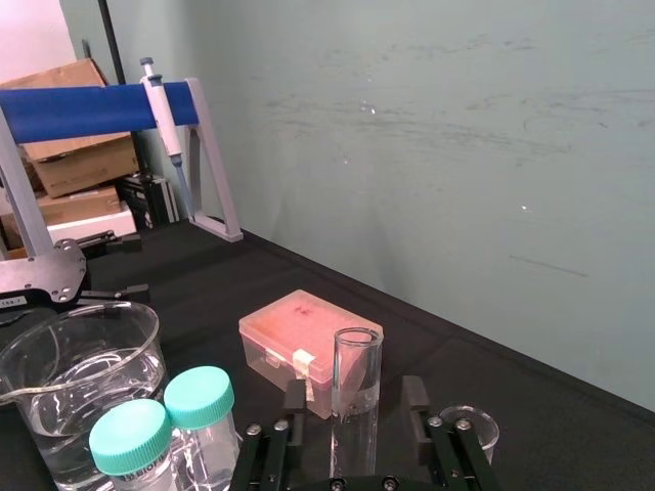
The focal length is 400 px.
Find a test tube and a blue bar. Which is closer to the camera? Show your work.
Test tube: at (358, 345), depth ≈ 14.5 cm
Blue bar: at (42, 115), depth ≈ 53.4 cm
Depths: 14.5 < 53.4
Answer: test tube
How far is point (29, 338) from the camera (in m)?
0.268
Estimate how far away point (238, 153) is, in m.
1.250
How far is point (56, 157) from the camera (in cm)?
157.8
